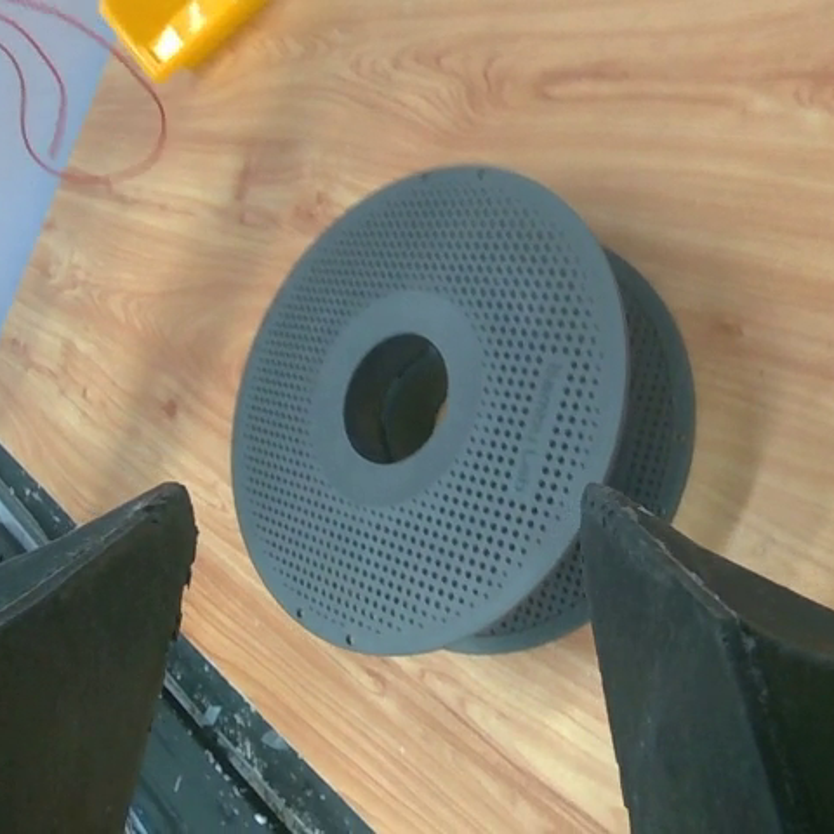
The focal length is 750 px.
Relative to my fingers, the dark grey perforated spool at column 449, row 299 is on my right.
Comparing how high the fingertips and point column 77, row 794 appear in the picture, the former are higher.
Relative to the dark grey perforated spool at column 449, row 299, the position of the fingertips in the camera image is lower.
